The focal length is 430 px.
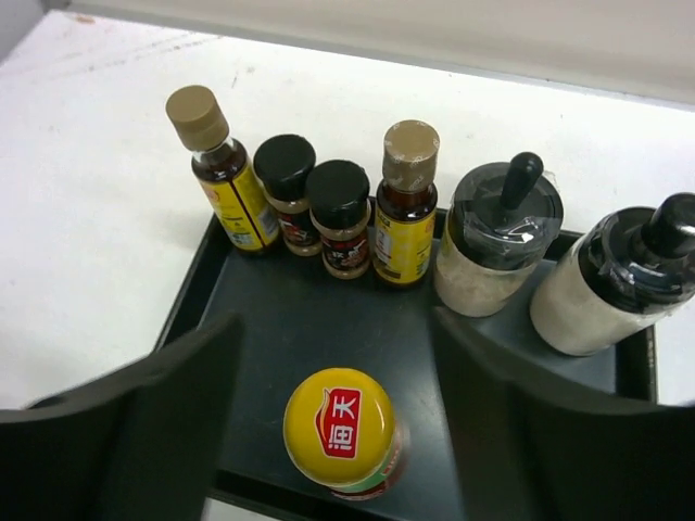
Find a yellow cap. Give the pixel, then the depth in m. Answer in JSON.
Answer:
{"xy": [339, 427], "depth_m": 0.122}

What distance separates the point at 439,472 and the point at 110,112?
0.47 meters

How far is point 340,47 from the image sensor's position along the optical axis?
0.48 metres

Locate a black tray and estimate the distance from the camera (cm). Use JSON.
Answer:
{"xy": [272, 326], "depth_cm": 33.6}

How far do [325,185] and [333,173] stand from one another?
0.01m

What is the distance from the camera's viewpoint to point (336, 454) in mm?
121

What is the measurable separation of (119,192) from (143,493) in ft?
1.26

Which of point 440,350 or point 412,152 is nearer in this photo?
point 440,350

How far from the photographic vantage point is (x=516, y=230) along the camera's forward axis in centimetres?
23.4

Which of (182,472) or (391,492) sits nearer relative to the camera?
(182,472)

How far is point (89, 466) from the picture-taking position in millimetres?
64

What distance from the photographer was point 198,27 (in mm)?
508

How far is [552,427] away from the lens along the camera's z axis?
6.2cm

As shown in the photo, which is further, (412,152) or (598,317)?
(598,317)

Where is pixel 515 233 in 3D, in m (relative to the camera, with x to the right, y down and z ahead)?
(0.091, -0.017, 0.234)

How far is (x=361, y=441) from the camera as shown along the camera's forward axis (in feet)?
0.40

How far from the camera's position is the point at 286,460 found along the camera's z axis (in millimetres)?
293

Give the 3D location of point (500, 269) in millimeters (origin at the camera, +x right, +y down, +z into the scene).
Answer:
(88, 3, 250)

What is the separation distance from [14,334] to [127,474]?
1.184ft
